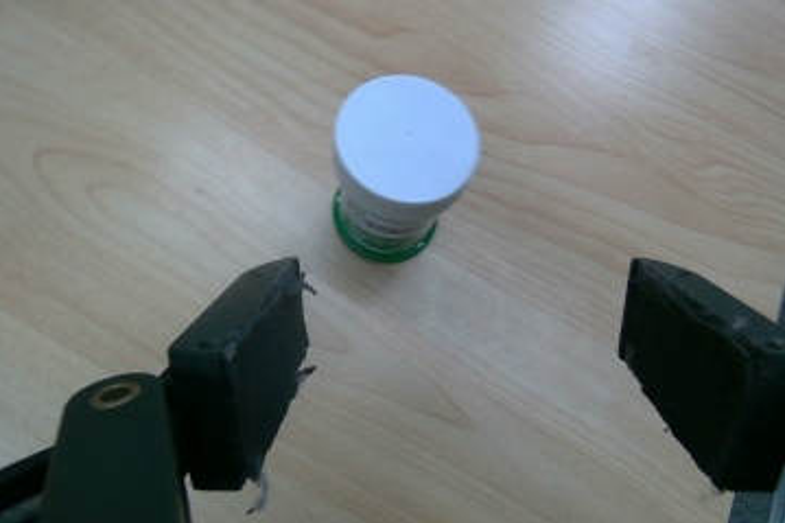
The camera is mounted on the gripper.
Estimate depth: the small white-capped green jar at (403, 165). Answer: 12.6 centimetres
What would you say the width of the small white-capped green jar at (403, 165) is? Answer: 3.7 centimetres
